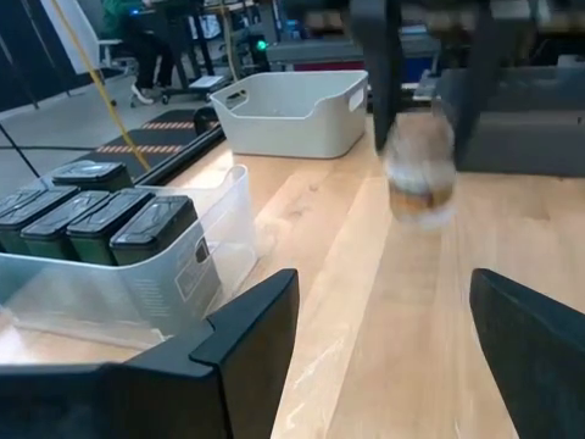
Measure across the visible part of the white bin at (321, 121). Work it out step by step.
True size ≈ 19.9 cm
Edges: (217, 114), (365, 114)
Size in pixels = 365 − 217 = 148 px
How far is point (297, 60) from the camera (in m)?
2.25
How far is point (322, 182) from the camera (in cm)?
46.2
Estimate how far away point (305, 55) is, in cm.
222.0
